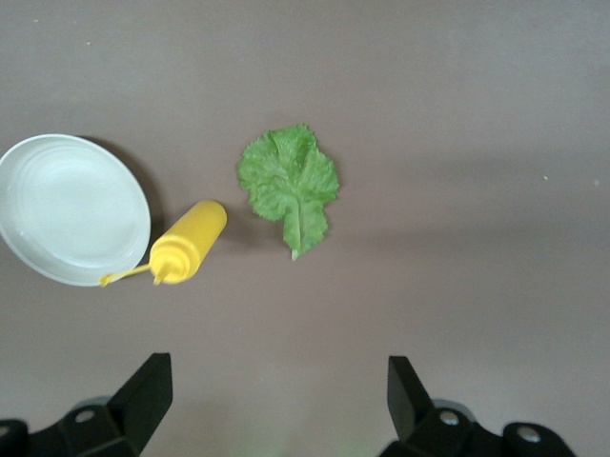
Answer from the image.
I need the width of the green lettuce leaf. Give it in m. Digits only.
0.111
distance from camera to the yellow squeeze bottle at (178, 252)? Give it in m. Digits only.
0.340
